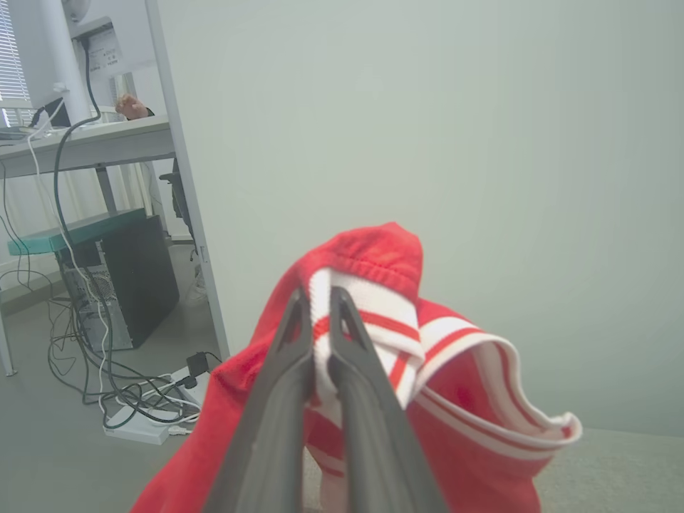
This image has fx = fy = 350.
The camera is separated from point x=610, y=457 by 0.322 metres.
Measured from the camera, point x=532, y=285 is 0.567 metres away.
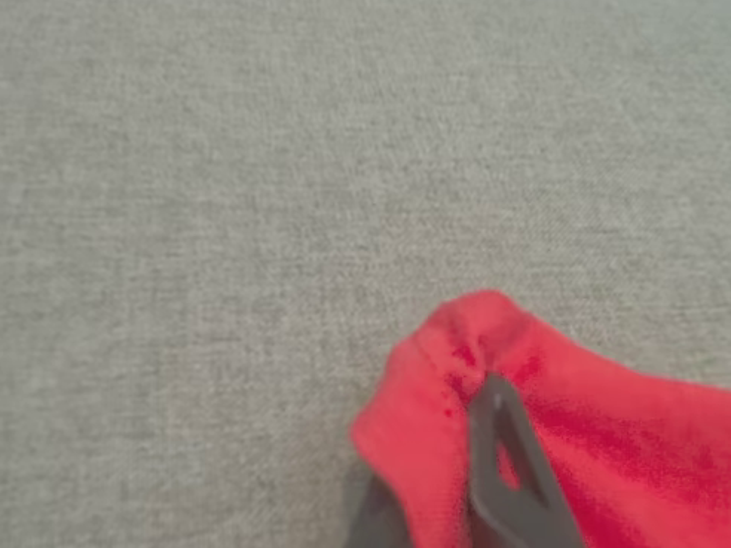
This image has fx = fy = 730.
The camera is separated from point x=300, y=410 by 0.115 metres.
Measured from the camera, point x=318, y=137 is 0.157 metres away.
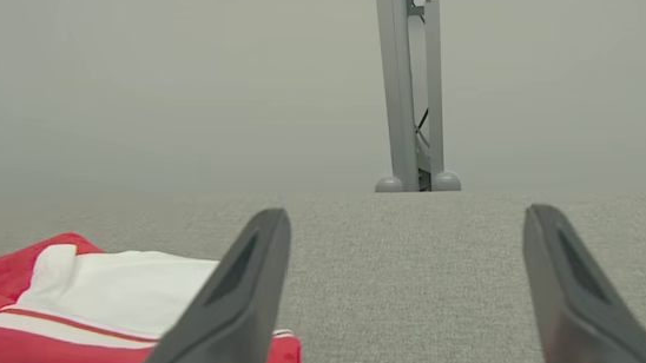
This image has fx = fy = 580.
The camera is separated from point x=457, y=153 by 0.761 metres.
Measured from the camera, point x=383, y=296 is 0.354 metres away.
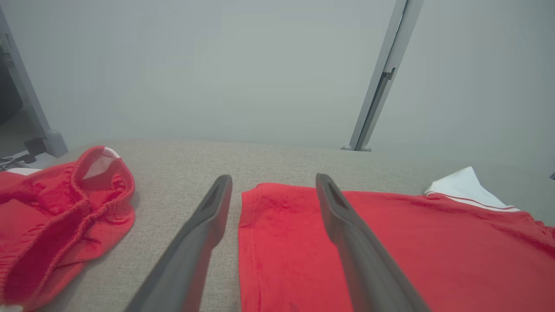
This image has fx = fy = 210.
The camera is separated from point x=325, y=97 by 0.651 metres.
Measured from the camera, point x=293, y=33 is 0.550 metres away.
